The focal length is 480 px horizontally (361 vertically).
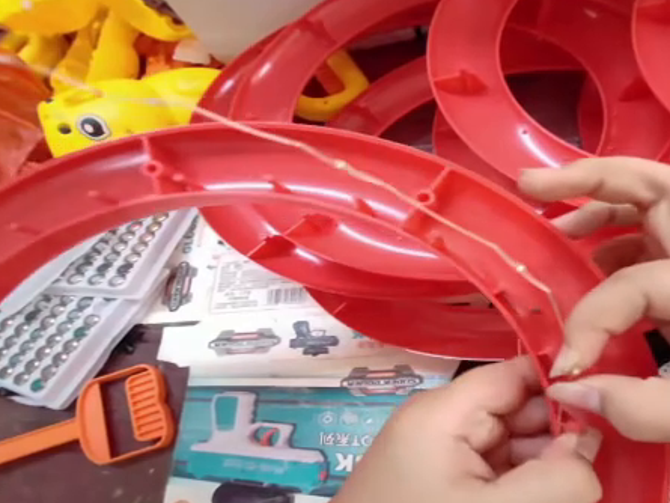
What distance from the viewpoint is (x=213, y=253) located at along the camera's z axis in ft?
1.256

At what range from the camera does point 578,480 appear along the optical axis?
0.113 meters

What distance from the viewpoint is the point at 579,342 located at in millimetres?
118

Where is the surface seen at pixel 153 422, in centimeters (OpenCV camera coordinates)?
(-10.6, 13.6, 31.0)

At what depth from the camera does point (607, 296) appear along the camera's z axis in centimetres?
11.6

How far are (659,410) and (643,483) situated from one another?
51 mm

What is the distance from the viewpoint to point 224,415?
0.302 metres

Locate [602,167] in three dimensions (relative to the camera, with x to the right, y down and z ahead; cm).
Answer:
(7.3, -3.2, 12.6)

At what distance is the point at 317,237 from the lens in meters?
0.274

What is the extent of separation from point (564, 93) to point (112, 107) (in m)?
0.312

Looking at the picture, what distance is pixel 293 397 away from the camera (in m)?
0.293

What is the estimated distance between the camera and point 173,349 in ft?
1.130

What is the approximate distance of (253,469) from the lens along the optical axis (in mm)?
274

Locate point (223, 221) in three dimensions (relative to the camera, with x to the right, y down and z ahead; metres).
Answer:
(-0.061, -0.021, 0.312)
